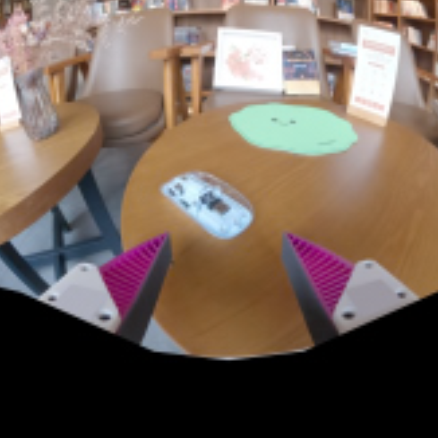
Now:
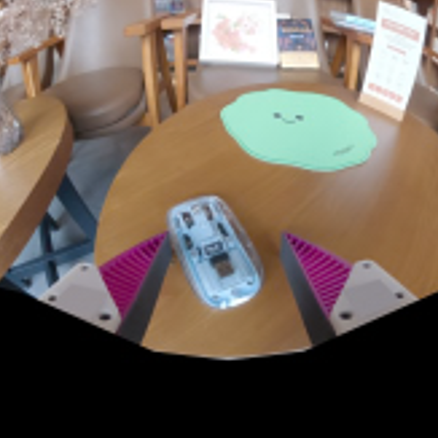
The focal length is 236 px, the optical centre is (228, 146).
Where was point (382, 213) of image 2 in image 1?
[357, 184]
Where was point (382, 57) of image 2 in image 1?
[365, 73]
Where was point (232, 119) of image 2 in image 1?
[238, 121]
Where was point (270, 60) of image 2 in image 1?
[276, 87]
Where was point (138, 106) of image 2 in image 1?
[157, 122]
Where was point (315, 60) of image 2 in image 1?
[317, 87]
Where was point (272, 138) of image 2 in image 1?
[268, 133]
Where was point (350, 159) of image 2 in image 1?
[332, 148]
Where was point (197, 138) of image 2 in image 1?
[209, 132]
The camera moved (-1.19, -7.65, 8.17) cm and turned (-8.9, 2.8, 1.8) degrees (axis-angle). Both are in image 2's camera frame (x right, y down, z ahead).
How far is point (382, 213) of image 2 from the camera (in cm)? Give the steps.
Match in image 1: (357, 184)
Lens distortion: too large to triangulate
Depth: about 22.0 cm
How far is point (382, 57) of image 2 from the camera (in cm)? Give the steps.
Match in image 1: (365, 73)
Lens distortion: too large to triangulate
Depth: about 35.9 cm
